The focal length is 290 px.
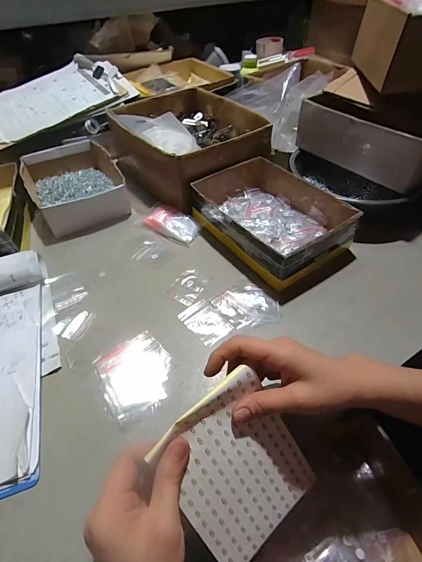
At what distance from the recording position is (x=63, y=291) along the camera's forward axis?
1.494 feet

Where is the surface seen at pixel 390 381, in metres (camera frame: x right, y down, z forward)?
(0.182, 0.102, 0.298)

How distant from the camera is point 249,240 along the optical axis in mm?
448

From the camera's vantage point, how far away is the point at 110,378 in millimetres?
362

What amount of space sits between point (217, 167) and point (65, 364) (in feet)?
1.391

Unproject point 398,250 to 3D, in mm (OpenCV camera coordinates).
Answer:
(327, -54, 511)

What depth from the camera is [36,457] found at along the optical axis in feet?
1.010

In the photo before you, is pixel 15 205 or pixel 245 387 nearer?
pixel 245 387

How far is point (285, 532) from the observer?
0.363 metres

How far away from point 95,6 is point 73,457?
105.9 centimetres

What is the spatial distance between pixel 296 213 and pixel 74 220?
1.371ft

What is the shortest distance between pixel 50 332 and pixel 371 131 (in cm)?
59.1

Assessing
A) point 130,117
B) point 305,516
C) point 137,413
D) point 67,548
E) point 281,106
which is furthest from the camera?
point 281,106

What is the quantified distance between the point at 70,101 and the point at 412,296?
0.821m

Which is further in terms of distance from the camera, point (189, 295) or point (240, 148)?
point (240, 148)

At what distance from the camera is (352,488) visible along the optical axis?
40.6 cm

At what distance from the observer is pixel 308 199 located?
0.540 metres

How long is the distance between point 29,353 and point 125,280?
167mm

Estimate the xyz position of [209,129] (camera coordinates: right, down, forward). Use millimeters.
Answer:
(-4, -390, 753)

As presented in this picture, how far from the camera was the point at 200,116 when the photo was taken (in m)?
0.773

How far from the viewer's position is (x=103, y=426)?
0.328m

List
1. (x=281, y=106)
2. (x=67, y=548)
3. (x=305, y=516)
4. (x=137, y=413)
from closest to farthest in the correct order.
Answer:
(x=67, y=548), (x=137, y=413), (x=305, y=516), (x=281, y=106)
